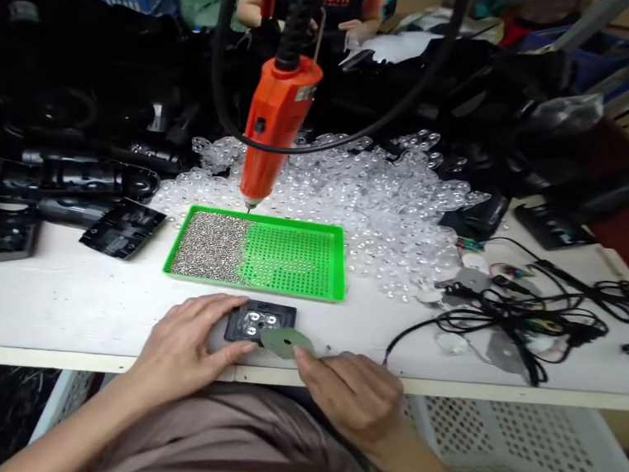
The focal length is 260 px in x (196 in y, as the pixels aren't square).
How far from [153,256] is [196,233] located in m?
0.079

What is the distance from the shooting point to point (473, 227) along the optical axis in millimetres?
527

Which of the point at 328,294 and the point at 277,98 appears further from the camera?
the point at 328,294

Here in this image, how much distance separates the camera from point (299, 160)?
471mm

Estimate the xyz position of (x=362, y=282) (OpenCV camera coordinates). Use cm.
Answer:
(6.8, 9.1, 44.4)

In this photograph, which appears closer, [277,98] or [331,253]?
[277,98]

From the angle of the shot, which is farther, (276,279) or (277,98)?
(276,279)

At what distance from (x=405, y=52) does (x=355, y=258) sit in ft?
2.562

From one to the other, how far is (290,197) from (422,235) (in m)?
0.230

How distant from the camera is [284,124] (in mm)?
161

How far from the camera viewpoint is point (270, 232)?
42.6 centimetres

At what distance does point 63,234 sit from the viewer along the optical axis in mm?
324

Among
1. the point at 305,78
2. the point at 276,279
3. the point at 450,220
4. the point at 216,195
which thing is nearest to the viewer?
the point at 305,78

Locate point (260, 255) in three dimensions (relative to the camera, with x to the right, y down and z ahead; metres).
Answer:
(-0.082, 0.040, 0.399)

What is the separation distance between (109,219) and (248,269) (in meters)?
0.229

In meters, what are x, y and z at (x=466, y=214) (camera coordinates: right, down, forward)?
(0.249, -0.052, 0.533)

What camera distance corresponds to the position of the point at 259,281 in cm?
38.1

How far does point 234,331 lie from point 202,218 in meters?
0.215

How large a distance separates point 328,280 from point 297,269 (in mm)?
50

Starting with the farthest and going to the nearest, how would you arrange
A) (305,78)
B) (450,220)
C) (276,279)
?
(450,220), (276,279), (305,78)

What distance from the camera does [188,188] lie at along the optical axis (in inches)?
16.25

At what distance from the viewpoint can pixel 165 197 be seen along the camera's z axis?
39.3 centimetres

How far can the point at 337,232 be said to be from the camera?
0.445 meters
